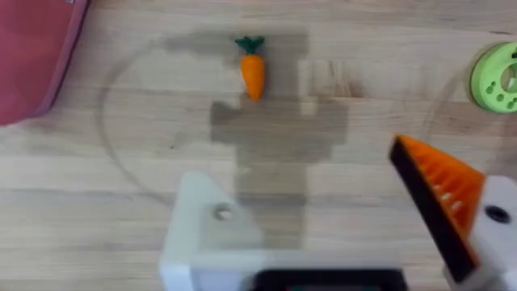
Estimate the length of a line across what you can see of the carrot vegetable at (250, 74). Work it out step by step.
Real size ≈ 7.4 cm
Edge pixels: (250, 38), (250, 97)
Size in pixels = 97 − 38 = 59 px
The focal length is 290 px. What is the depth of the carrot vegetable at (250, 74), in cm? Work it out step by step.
Distance = focal length × real size ÷ size in pixels = 290 × 7.4 ÷ 59 = 36.4 cm
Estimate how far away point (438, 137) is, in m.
0.41
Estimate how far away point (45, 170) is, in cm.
38.3
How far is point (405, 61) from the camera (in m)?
0.40
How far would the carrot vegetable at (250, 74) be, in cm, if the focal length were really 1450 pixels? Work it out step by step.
Distance = focal length × real size ÷ size in pixels = 1450 × 7.4 ÷ 59 = 181.9 cm
